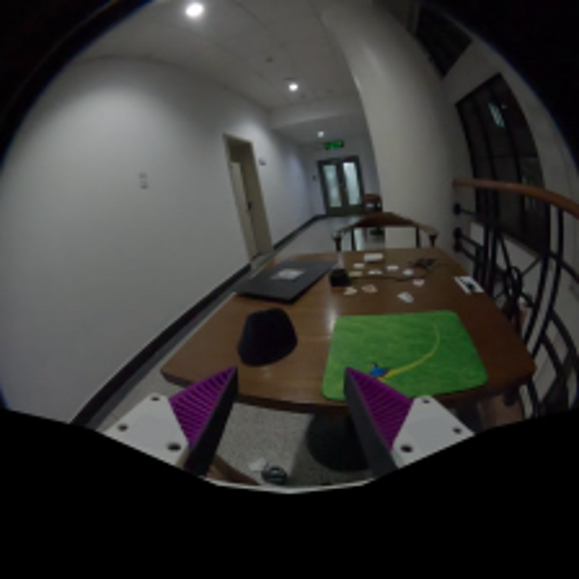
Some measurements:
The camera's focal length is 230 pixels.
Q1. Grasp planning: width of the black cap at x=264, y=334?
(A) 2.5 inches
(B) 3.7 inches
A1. B

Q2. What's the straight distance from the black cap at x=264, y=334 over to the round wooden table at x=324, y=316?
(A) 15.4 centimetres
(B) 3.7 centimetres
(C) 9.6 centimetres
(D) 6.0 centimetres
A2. A

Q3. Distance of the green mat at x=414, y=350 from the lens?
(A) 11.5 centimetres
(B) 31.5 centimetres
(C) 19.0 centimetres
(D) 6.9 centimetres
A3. B

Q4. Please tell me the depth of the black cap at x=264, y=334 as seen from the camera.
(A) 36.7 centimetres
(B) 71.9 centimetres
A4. A

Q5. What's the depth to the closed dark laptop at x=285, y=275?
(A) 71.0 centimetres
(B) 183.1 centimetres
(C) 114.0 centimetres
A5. A

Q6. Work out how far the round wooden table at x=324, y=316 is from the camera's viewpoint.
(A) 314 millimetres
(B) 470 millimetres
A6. B

